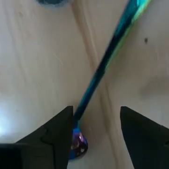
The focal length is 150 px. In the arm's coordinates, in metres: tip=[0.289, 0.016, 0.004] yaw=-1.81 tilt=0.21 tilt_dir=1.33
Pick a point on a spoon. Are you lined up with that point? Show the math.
Spoon: pixel (78, 143)
Spot straight below the gripper: (99, 103)
Error right in the image ≈ -0.015 m
Error up in the image ≈ -0.036 m
Image right, in the arm's axes = (cos(yaw), sin(yaw)) = (cos(-1.81), sin(-1.81)) = (-0.237, -0.972)
Image up, in the arm's axes = (-sin(yaw), cos(yaw)) = (0.972, -0.237)
Move = error right × image right + error up × image up = -0.015 × (-0.237, -0.972) + (-0.036) × (0.972, -0.237) = (-0.031, 0.023) m
New position = tip + move = (0.289, 0.016) + (-0.031, 0.023) = (0.258, 0.039) m
Length of the move = √((-0.031)² + 0.023²) = 0.039 m
Lined up (within 0.02 m)? 0.039 ≥ 0.02, so no
